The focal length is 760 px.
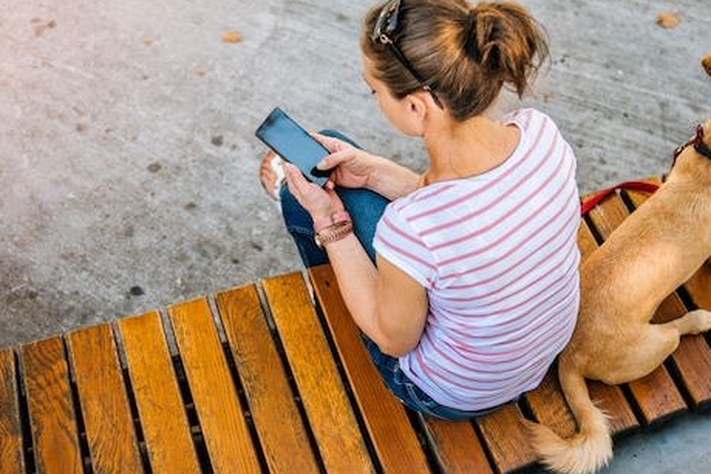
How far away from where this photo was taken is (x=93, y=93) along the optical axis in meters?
3.52

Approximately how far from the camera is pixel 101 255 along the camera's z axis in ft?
10.2

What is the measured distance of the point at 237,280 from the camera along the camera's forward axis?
3070 mm

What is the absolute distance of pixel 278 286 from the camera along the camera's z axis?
2444 mm

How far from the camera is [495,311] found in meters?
1.72

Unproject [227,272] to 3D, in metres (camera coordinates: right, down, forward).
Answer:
(-0.51, 0.14, 3.09)

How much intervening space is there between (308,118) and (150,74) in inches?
30.3

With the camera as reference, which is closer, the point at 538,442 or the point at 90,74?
the point at 538,442

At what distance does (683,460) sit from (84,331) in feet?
6.17

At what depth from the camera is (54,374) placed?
229 cm

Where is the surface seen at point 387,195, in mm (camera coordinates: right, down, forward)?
(95, -125, 2272)

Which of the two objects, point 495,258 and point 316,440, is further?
point 316,440

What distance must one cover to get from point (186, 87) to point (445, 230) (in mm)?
2290

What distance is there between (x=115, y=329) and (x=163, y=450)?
44 centimetres

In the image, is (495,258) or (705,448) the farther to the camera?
(705,448)

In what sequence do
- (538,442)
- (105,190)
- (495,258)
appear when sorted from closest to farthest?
(495,258) → (538,442) → (105,190)

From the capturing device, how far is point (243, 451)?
2.15 meters

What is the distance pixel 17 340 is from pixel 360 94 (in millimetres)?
1764

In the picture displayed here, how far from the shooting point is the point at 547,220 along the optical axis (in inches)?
65.4

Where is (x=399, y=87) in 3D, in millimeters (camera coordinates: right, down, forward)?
(98, -332, 1673)

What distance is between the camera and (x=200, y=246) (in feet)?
10.3

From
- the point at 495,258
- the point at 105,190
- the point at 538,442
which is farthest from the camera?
the point at 105,190

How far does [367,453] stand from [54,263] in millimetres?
1623
